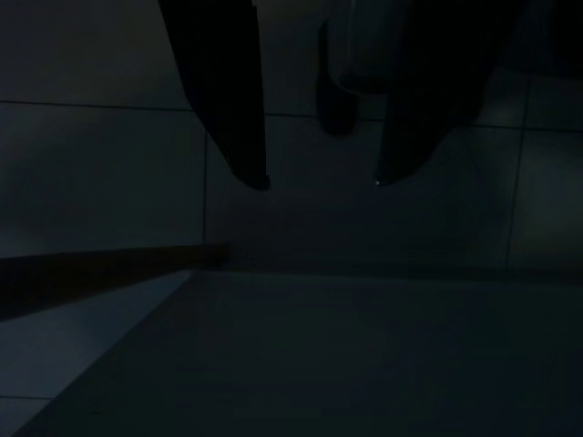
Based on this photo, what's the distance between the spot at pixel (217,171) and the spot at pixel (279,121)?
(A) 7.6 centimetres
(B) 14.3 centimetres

B

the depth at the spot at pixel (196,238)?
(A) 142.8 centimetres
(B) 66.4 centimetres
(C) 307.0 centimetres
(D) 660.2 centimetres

B

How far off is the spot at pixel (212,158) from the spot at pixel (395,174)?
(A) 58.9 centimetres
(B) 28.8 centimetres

A

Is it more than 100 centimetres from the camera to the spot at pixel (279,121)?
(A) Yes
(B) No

B

